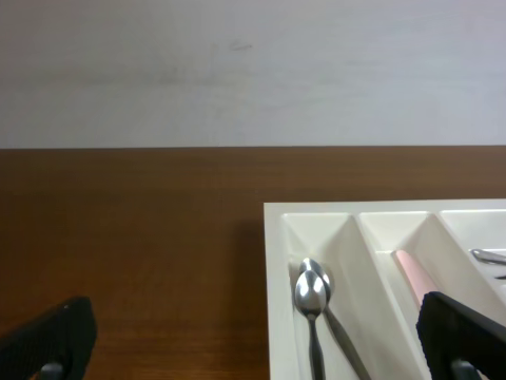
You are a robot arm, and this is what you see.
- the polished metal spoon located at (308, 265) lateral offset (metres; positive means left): -0.04
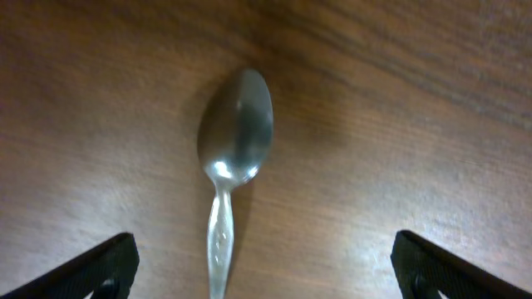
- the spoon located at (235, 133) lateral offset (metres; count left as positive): 0.01
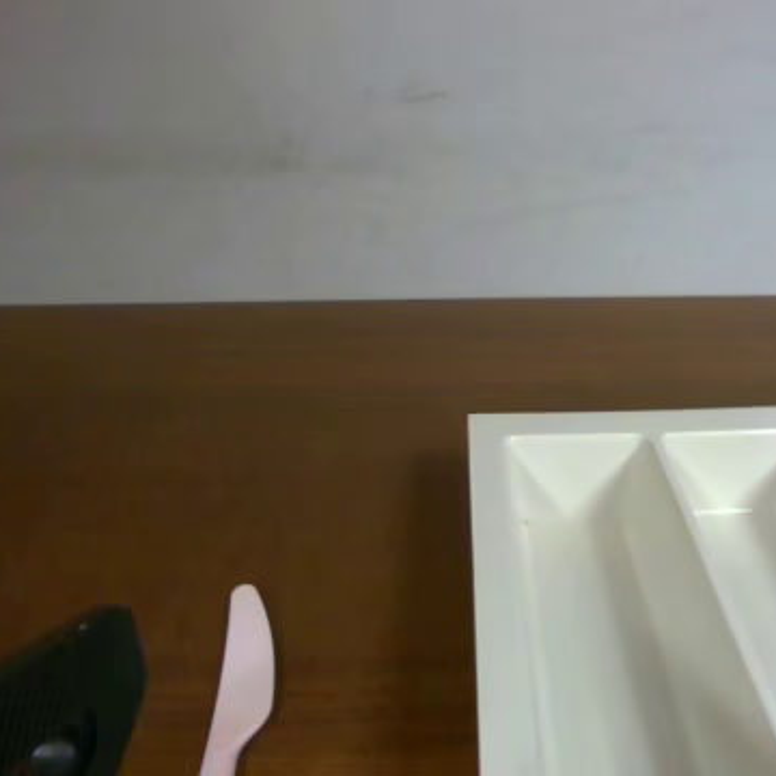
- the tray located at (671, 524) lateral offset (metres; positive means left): -0.09
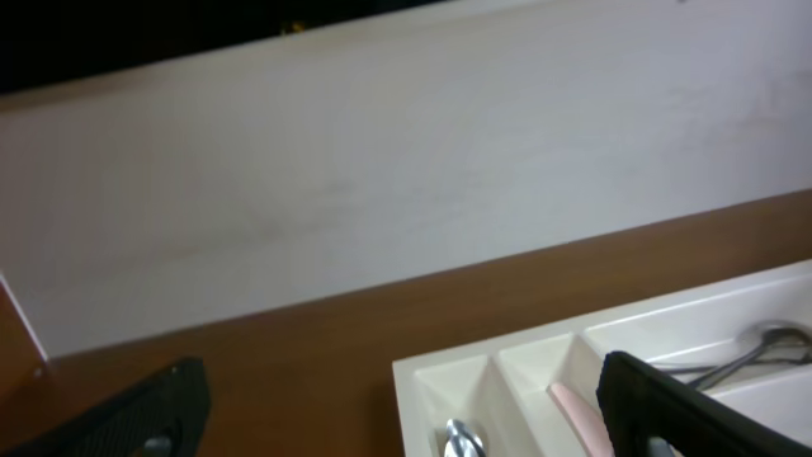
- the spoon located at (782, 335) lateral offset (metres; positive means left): -0.34
